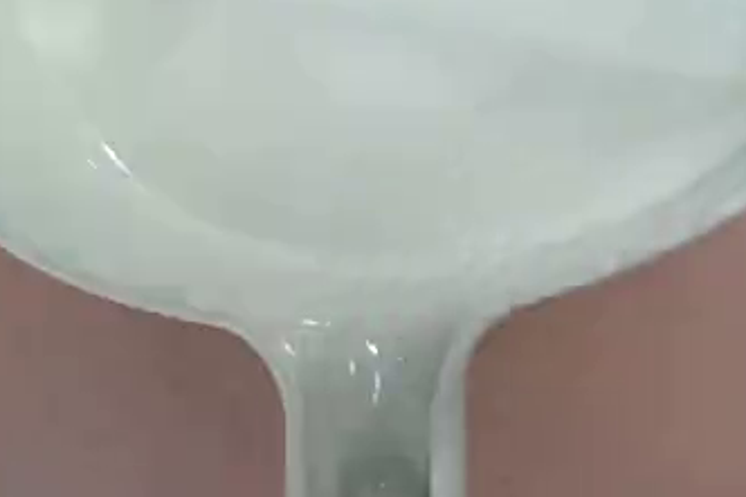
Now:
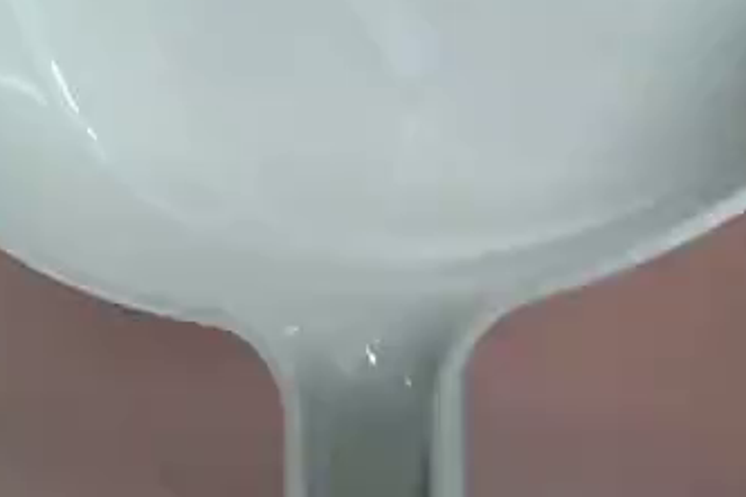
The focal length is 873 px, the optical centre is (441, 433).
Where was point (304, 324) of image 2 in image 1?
moved
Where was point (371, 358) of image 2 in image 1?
moved
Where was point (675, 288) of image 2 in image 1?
out of view
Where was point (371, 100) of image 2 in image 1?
out of view
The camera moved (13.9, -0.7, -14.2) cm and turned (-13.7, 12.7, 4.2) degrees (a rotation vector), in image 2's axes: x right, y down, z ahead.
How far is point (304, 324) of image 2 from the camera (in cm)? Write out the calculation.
Match in image 1: it moved, so can't triangulate
Depth ≈ 16.2 cm
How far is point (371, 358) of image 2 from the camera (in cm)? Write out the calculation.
Match in image 1: it moved, so can't triangulate
Depth ≈ 15.8 cm
